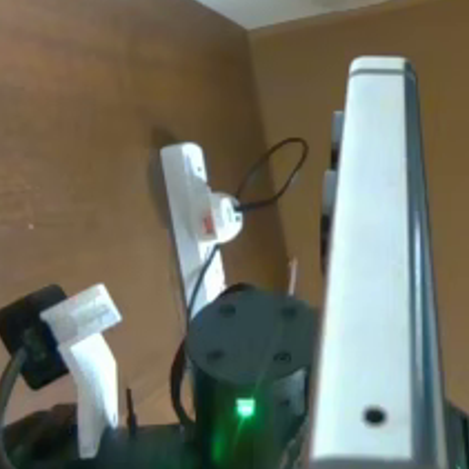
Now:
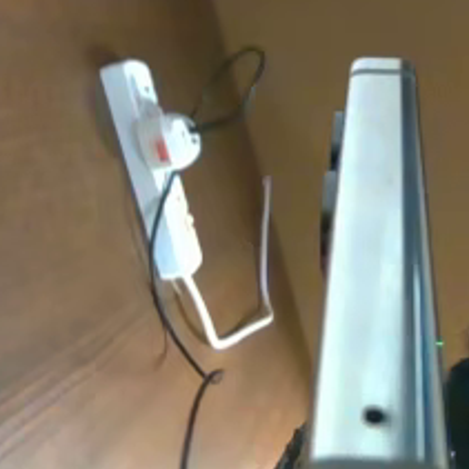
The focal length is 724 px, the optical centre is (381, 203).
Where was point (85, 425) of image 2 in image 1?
hidden
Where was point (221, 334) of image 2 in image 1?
hidden
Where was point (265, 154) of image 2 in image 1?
[294, 238]
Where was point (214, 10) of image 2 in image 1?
[259, 103]
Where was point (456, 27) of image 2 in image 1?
out of view
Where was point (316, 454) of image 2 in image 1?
on the gripper
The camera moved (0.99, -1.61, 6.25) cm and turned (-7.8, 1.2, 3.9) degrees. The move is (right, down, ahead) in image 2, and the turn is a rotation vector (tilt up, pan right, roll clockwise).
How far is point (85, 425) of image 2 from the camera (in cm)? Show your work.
In image 1: hidden, so can't triangulate
Depth by eye ≈ 51.9 cm
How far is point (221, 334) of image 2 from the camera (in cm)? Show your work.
In image 1: hidden, so can't triangulate
Depth by eye ≈ 80.2 cm
